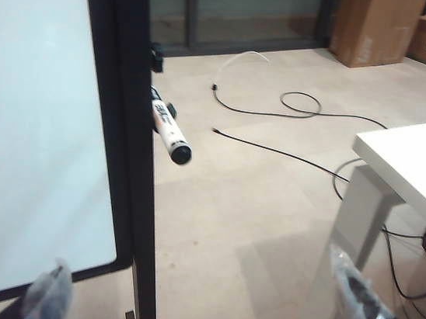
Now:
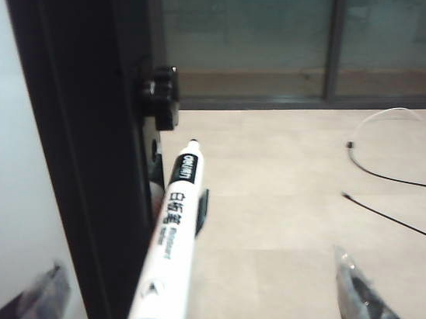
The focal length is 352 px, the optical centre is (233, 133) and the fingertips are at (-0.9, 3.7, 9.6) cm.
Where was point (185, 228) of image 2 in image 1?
[171, 116]
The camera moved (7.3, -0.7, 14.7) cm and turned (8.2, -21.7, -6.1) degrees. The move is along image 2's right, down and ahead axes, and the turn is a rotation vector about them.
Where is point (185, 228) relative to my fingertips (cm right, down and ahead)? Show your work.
Match in image 1: (171, 116)
Lens distortion: small
With the camera's turn undone = (171, 116) rotated by (-8.2, 21.7, 6.1) degrees = (305, 168)
Disparity in x = 305 − 185 = 120 px
Pixels from centre = 305 − 233 = 72 px
Depth = (focal length × move right − pixels from centre × move ahead) ÷ disparity = (352 × 7.3 − 72 × 14.7) ÷ 120 = (2569.6 − 1058.4) ÷ 120 = 1511.2 ÷ 120 = 12.6 cm
Right of the camera = (x − centre x) × depth ÷ focal length = (185 − 233) × 12.6 ÷ 352 = -1.7 cm
Down from the camera = (y − centre y) × depth ÷ focal length = (228 − 133) × 12.6 ÷ 352 = 3.4 cm
From the fingertips = (right, down, depth) − fingertips = (-1.7, 3.4, 12.6) − (-0.9, 3.7, 9.6) = (-0.8, -0.3, 3.0) cm
Between the fingers? no
